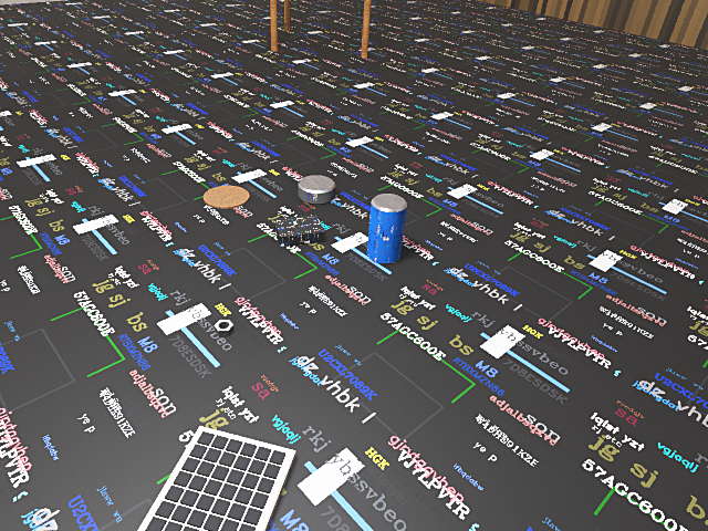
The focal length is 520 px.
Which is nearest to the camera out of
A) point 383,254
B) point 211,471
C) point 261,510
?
point 261,510

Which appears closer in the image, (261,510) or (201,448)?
(261,510)

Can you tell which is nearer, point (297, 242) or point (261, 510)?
point (261, 510)

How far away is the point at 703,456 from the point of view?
27.17 inches

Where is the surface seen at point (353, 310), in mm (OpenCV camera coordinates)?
(-1, 76, 887)

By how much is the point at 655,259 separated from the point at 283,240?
75.9 cm

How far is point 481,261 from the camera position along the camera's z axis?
1027 millimetres

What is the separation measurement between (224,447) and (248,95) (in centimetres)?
135.9

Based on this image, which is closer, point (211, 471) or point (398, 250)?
point (211, 471)

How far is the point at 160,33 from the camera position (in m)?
2.329

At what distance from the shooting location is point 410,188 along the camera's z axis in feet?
4.135

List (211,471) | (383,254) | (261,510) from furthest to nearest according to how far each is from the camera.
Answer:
(383,254) → (211,471) → (261,510)

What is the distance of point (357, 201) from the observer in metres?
1.192

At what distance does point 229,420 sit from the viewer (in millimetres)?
692

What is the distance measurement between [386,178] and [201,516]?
910 mm

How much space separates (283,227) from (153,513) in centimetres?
58.8

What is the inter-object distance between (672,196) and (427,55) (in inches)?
51.94

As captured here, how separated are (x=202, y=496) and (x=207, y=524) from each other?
0.114ft

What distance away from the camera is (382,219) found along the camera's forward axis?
3.083 ft

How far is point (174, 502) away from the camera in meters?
0.583

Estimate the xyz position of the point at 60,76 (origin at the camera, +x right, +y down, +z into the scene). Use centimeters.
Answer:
(-100.1, -64.3, 177.5)

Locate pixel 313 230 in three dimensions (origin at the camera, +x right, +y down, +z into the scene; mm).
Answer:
(-80, -69, 1035)

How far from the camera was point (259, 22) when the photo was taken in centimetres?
262.4
